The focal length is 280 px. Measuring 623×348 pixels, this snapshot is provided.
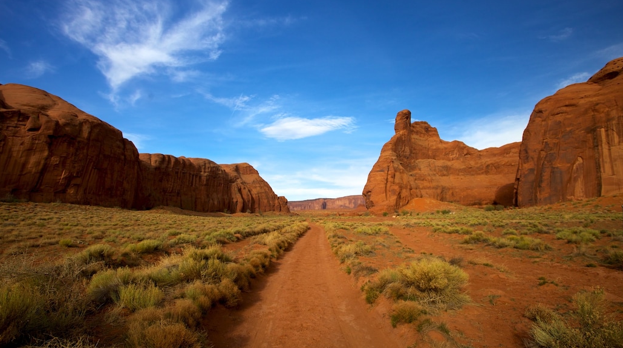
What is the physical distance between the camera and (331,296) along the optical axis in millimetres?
8481

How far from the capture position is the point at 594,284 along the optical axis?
25.9 ft

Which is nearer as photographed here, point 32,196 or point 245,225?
point 245,225

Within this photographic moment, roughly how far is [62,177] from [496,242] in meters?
55.0

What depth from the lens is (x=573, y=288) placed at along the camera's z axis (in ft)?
25.0

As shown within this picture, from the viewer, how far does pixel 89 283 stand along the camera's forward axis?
6656 mm

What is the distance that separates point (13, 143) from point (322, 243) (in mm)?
46136

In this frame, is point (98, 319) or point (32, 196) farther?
point (32, 196)

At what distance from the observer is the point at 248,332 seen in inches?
231

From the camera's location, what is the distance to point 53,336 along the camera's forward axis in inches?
133

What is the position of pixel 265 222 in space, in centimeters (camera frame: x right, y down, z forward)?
(-683, 716, 4127)

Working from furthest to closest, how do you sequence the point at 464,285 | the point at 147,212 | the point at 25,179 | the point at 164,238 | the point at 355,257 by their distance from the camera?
the point at 147,212 > the point at 25,179 > the point at 164,238 > the point at 355,257 > the point at 464,285

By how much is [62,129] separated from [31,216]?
2438cm

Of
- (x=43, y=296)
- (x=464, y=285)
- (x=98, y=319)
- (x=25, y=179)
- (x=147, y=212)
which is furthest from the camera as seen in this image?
(x=147, y=212)

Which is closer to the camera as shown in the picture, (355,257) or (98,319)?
(98,319)

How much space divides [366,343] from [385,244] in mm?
12713

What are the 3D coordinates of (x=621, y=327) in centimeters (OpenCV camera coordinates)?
(426, 211, 385)

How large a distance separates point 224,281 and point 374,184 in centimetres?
7095

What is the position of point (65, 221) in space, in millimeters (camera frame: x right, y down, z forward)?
(-20802, 4039, 23542)

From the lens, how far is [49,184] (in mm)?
40896

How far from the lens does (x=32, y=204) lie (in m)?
34.6

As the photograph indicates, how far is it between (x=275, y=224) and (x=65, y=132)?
120ft

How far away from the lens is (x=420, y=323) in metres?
5.52
